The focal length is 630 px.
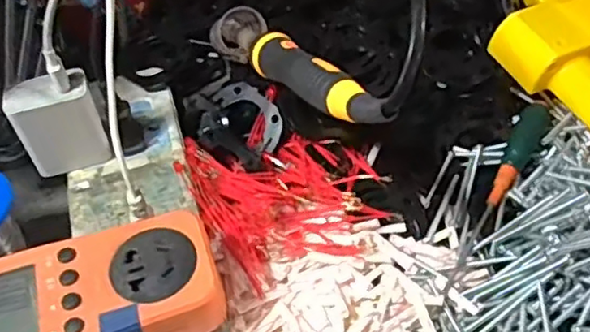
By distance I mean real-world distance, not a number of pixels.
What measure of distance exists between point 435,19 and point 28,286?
0.316 m

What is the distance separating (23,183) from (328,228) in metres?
0.232

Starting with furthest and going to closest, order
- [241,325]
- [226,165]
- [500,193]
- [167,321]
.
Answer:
[226,165] → [500,193] → [241,325] → [167,321]

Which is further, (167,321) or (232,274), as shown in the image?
(232,274)

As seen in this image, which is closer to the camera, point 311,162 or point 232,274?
point 232,274

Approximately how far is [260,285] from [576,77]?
225 mm

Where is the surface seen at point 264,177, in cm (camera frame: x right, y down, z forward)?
(-1.9, 0.7, 37.9)

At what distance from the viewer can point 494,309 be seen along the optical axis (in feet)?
1.127

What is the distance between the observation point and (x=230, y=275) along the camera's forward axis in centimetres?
35.0

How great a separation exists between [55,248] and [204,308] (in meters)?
0.085

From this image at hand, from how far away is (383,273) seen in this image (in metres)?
0.355

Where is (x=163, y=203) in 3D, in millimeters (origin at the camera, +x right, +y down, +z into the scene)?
(-80, 23, 385)

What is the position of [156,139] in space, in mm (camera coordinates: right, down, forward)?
(-93, -18, 425)

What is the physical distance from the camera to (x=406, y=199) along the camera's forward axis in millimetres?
389

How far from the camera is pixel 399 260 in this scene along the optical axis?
1.195 feet

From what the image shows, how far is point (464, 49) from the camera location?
0.449m

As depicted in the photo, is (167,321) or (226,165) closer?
(167,321)

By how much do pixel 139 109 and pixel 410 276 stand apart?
22.4cm

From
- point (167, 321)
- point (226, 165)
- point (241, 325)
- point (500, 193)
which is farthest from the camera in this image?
point (226, 165)

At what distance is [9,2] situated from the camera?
0.444 m

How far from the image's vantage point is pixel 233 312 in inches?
13.15

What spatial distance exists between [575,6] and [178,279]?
29.9 cm

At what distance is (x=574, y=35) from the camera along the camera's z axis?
0.381m
